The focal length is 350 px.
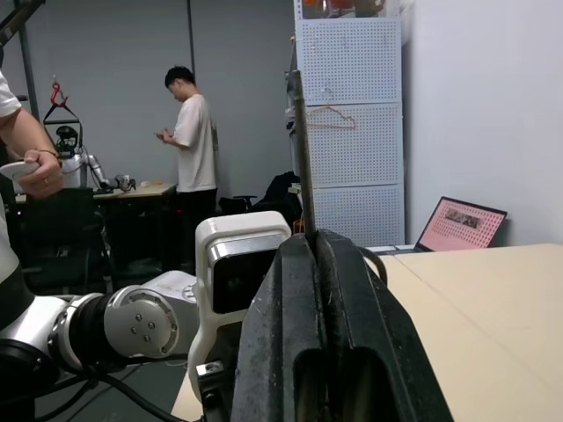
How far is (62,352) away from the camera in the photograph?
0.266 metres

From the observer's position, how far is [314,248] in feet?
0.315

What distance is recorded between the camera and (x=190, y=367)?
17.9 centimetres

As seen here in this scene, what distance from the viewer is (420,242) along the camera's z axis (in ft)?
4.459

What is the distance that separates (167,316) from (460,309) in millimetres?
487

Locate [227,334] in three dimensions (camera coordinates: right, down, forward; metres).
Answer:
(-0.024, 0.061, 0.173)

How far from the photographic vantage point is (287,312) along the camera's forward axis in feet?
0.211

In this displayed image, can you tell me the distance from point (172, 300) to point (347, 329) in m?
0.205

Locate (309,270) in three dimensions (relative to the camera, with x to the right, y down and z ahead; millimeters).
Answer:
(7, 12, 75)

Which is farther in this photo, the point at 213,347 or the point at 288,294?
the point at 213,347

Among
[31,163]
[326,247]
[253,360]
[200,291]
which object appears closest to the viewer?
[253,360]

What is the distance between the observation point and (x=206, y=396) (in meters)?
0.162

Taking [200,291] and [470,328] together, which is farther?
[470,328]

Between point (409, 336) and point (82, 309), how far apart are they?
281 mm

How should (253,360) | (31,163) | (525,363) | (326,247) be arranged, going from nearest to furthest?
1. (253,360)
2. (326,247)
3. (525,363)
4. (31,163)

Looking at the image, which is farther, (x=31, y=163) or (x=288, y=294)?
(x=31, y=163)

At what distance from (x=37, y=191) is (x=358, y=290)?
89.2cm

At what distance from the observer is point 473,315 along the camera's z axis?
53.0 centimetres

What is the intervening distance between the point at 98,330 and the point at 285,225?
18.6 centimetres

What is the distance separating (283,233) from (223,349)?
0.217 ft

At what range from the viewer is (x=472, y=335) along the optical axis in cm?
47.4

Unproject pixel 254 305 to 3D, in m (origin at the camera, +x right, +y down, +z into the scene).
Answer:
(-0.004, 0.019, 0.070)

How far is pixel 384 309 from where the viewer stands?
65 millimetres
